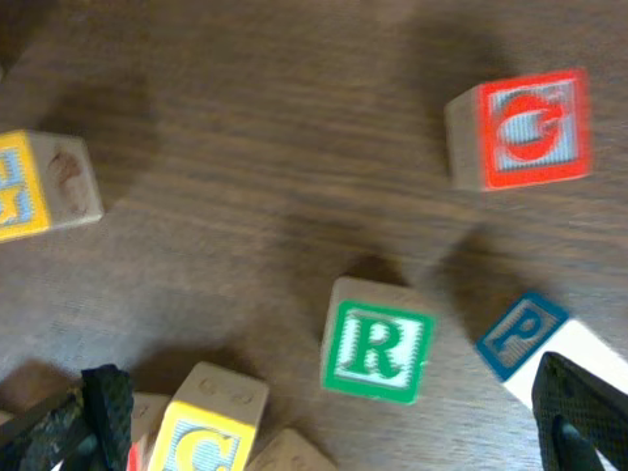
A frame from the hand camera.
Which is the more distant of the point at <424, 369> and the point at <89, 453>?
Answer: the point at <424, 369>
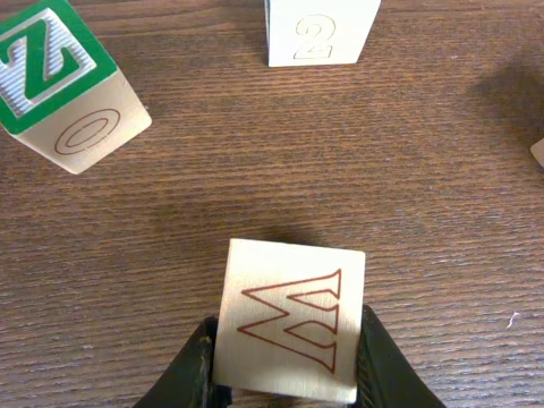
Which is the more distant of the point at <218, 90> and the point at <27, 100>?
Answer: the point at <218, 90>
